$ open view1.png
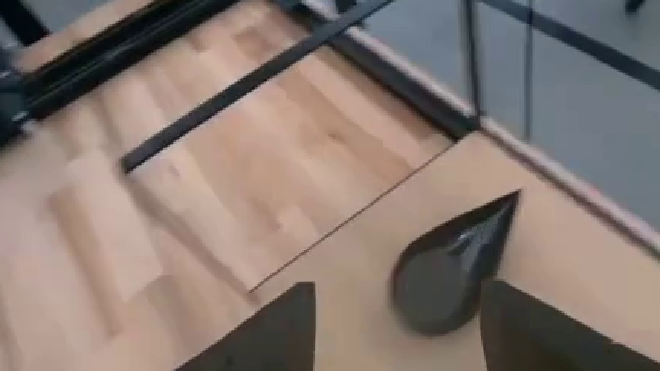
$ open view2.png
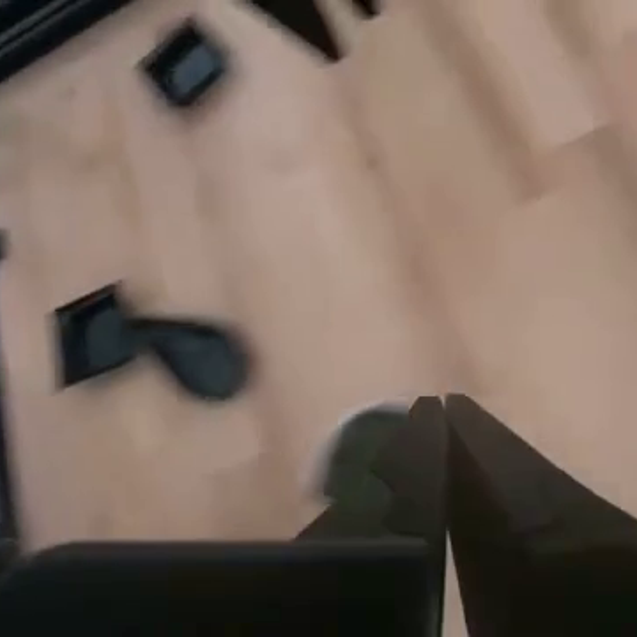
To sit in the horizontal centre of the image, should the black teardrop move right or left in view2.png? right
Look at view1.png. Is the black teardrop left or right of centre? right
